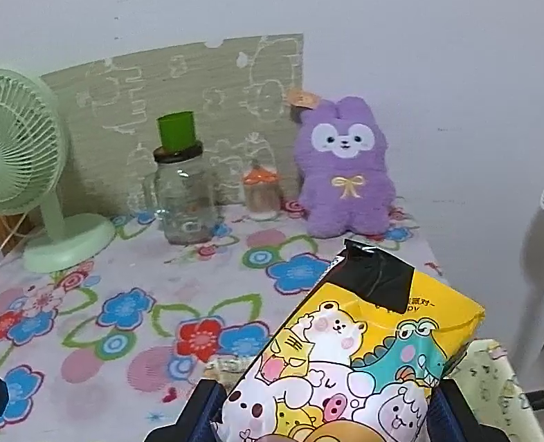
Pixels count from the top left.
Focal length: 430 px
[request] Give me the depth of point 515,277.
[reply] about 787 mm
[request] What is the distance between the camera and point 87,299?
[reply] about 518 mm
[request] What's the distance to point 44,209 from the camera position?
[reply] about 618 mm
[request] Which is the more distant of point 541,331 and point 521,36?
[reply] point 541,331
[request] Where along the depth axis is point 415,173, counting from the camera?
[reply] about 707 mm
